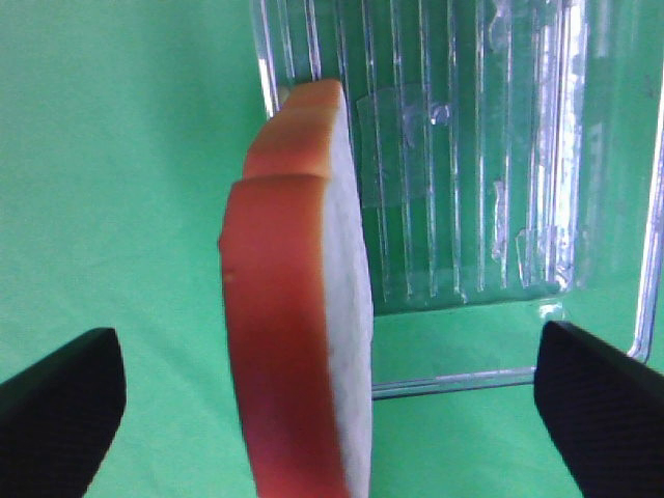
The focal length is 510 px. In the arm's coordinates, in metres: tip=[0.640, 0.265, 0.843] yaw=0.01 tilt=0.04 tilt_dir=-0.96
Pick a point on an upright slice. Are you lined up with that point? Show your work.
Upright slice: pixel (310, 342)
Spot straight below the gripper: (329, 360)
Offset right in the picture ≈ -0.005 m
Offset up in the picture ≈ 0.020 m
Picture right, in the arm's axes = (cos(yaw), sin(yaw)) = (cos(0.01), sin(0.01)) = (1.000, 0.010)
Picture up, in the arm's axes = (-sin(yaw), cos(yaw)) = (-0.010, 1.000)
Move = offset right × picture right + offset up × picture up = -0.005 × (1.000, 0.010) + 0.020 × (-0.010, 1.000) = (-0.005, 0.020) m
Goal = tip + move = (0.640, 0.265) + (-0.005, 0.020) = (0.635, 0.285) m
Length of the move = √((-0.005)² + 0.020²) = 0.021 m
Lined up (within 0.02 m)? 0.021 ≥ 0.02, so no
